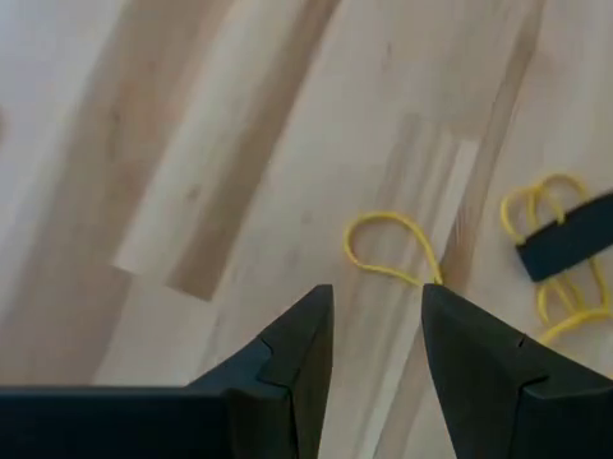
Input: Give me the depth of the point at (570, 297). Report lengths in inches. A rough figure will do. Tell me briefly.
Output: From where the picture was taken, the point at (570, 297) is about 7 in away.
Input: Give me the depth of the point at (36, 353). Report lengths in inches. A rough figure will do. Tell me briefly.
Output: From where the picture was taken, the point at (36, 353) is about 7 in away.
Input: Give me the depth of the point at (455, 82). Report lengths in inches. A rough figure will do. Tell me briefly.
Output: From where the picture was taken, the point at (455, 82) is about 8 in away.
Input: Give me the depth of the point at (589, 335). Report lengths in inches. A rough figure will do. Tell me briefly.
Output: From where the picture was taken, the point at (589, 335) is about 7 in away.
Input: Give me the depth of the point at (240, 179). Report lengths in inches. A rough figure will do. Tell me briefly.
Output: From where the picture was taken, the point at (240, 179) is about 7 in away.
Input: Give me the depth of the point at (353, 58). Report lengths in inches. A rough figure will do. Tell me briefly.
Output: From where the picture was taken, the point at (353, 58) is about 8 in away.
